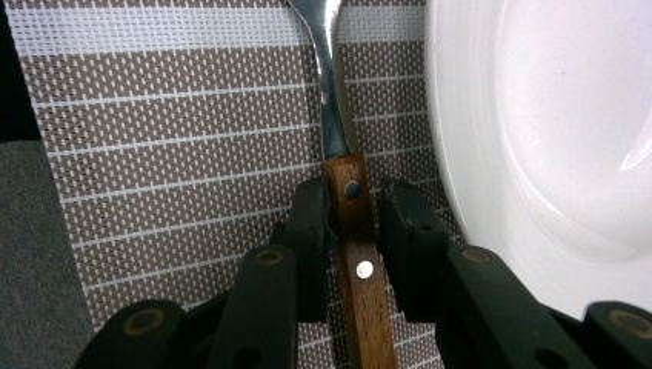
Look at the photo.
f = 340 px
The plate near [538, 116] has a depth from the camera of 13 centimeters.
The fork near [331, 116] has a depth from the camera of 10 centimeters.
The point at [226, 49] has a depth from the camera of 10 centimeters.
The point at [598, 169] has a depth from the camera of 14 centimeters.
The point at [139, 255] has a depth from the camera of 10 centimeters.
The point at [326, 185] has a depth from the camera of 9 centimeters.
